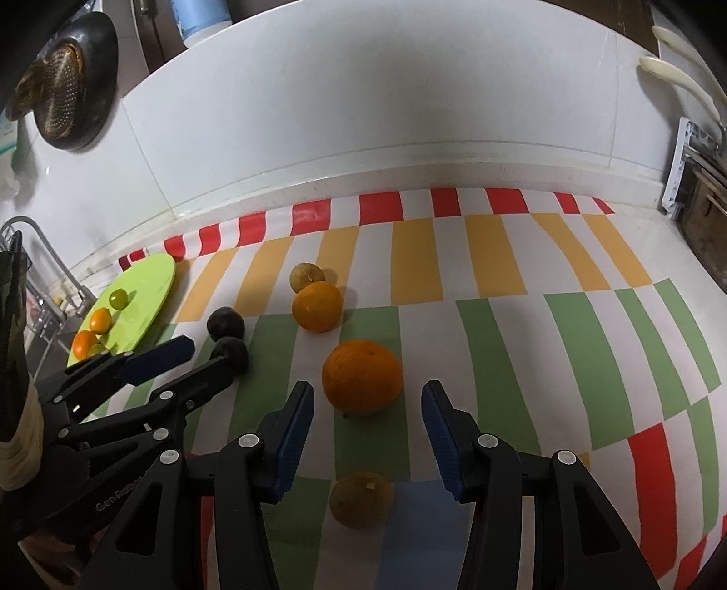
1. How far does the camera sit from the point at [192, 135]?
~22.1 cm
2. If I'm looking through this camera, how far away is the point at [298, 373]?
~16.8 cm
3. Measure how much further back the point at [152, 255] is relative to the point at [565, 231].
~8.5 cm
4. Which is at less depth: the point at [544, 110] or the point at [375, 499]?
the point at [375, 499]
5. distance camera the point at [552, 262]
~19.1 cm
